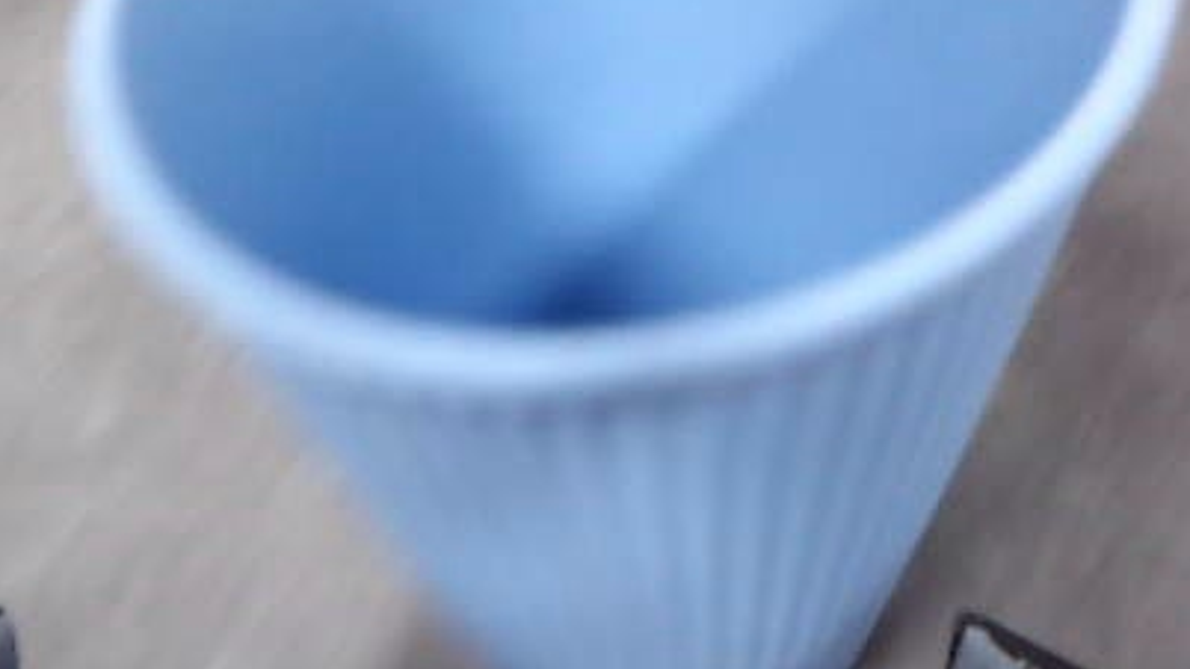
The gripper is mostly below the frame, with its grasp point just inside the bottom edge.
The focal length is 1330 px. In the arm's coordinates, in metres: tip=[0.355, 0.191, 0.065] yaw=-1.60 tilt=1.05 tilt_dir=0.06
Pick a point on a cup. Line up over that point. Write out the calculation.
Cup: at (643, 273)
Where the gripper would land: (487, 644)
Gap right in the image ≈ 0.018 m
Gap up in the image ≈ 0.057 m
Image right, in the arm's axes = (cos(yaw), sin(yaw)) = (cos(-1.60), sin(-1.60)) = (-0.029, -1.000)
Image up, in the arm's axes = (-sin(yaw), cos(yaw)) = (1.000, -0.029)
Move = gap right × image right + gap up × image up = 0.018 × (-0.029, -1.000) + 0.057 × (1.000, -0.029) = (0.056, -0.020) m
Target = tip + move = (0.355, 0.191) + (0.056, -0.020) = (0.411, 0.171) m
Distance to move = √(0.056² + (-0.020)²) = 0.059 m
Already lined up (within 0.02 m)? 0.059 ≥ 0.02, so no
